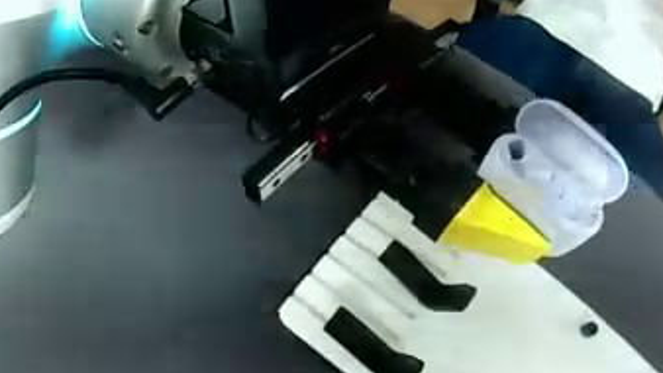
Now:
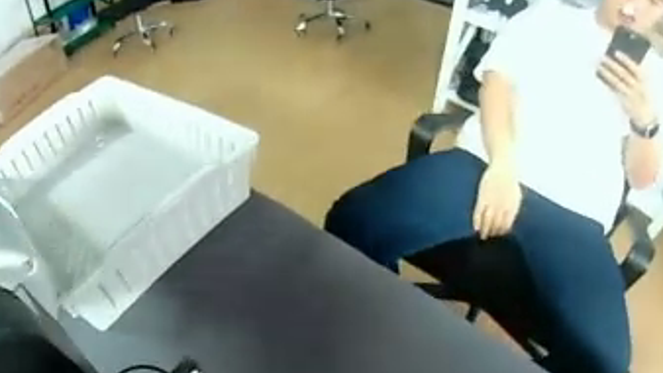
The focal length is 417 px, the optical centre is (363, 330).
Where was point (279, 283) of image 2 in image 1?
hidden
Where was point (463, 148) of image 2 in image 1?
[527, 16]
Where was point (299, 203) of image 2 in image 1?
hidden
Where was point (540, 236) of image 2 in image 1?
[597, 99]
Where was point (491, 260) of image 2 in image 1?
hidden
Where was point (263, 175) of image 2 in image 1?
hidden
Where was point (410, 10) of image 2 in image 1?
out of view
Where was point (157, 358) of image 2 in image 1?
hidden
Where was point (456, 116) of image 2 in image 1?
out of view
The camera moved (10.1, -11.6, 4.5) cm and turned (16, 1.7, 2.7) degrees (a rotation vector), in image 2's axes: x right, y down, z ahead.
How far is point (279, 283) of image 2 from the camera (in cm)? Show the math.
Same point in image 1: hidden, so can't triangulate
Depth ~ 37.2 cm
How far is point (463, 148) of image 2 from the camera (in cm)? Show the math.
Same point in image 1: (527, 16)
Lens distortion: too large to triangulate
Depth ~ 84.7 cm
